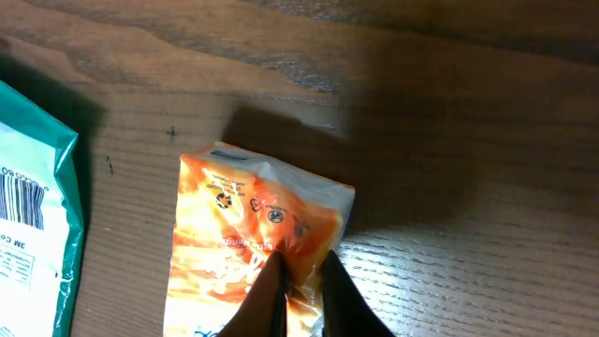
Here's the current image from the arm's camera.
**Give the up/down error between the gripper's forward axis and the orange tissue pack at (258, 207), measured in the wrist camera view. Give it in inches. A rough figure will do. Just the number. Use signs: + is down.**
-1

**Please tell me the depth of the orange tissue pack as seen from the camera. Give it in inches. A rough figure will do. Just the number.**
3

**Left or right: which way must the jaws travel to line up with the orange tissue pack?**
left

